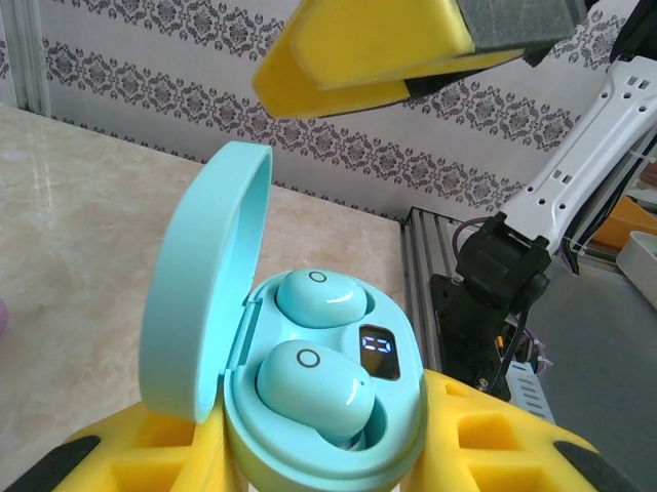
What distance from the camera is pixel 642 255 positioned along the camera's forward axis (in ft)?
2.332

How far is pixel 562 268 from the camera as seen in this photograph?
28.27 inches

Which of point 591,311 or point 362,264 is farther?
point 591,311

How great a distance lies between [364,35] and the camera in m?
0.094

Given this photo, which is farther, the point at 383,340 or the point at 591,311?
the point at 591,311

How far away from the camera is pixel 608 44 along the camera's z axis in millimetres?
583

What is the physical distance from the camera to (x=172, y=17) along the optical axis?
0.643 metres

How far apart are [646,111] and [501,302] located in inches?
8.59

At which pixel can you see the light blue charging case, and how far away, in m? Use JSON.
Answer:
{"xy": [402, 424], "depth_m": 0.070}

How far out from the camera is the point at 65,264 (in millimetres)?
421

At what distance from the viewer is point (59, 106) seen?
2.445ft

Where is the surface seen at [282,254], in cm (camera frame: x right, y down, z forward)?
(-5.1, 0.7, 53.6)

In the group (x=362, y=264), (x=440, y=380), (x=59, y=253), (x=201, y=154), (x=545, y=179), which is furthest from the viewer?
(x=201, y=154)

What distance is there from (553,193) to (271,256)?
327 millimetres

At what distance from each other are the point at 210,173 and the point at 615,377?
613 mm

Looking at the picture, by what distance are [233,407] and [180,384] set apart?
13 millimetres

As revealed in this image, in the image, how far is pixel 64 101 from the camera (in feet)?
2.426

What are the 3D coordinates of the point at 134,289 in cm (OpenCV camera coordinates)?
(-19.4, 4.2, 41.9)
